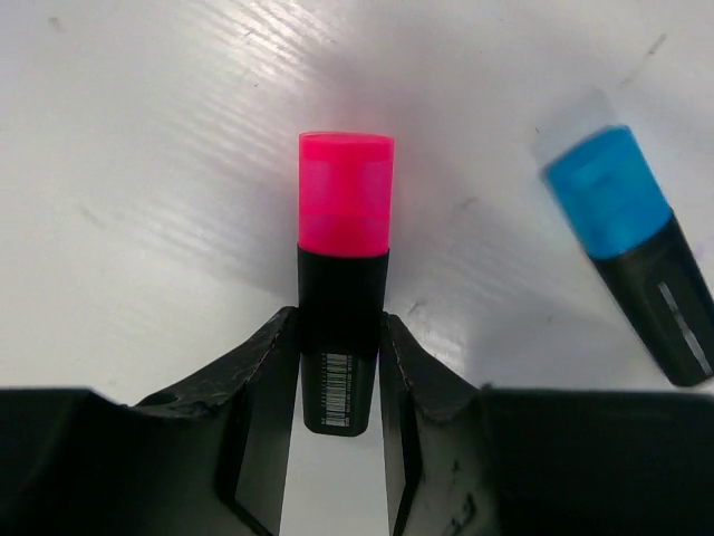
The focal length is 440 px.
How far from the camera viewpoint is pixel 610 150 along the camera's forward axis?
12.6 cm

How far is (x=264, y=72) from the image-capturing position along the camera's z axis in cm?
12.9

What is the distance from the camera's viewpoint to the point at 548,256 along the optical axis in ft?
0.499

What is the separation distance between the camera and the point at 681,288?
0.143 meters

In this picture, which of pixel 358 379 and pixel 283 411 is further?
pixel 358 379

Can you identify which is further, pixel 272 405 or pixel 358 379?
pixel 358 379

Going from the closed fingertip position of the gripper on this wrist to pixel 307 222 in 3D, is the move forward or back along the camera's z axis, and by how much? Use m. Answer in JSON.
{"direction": "back", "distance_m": 0.024}

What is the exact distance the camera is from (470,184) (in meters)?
0.143

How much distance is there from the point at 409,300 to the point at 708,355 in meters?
0.109

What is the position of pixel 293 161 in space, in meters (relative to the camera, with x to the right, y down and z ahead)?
(-0.020, -0.035, 0.140)

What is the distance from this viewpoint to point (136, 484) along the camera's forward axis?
0.043m

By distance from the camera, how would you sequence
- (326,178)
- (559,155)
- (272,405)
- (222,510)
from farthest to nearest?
(559,155) > (326,178) > (272,405) > (222,510)

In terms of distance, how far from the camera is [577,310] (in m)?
0.161

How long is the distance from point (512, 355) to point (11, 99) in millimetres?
190

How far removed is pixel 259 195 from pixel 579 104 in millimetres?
104

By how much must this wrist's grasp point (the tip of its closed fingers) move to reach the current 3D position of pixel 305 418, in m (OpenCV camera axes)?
(-0.013, 0.036, 0.009)

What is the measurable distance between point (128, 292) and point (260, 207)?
60 mm

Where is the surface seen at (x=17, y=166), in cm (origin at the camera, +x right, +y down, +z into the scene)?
(-11.0, -3.4, 14.1)

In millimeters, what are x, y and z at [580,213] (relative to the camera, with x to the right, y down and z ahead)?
(70, -18, 135)

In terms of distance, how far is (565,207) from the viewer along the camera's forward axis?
0.138 meters

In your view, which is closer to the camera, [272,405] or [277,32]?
[272,405]

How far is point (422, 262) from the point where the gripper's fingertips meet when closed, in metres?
0.035

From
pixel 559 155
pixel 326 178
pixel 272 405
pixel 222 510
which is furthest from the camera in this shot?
pixel 559 155

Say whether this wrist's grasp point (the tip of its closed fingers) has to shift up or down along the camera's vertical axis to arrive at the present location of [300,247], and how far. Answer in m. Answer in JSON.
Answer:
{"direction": "up", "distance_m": 0.024}

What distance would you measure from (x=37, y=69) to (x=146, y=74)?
0.107ft

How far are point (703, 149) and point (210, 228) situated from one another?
162 millimetres

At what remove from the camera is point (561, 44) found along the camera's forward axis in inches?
4.97
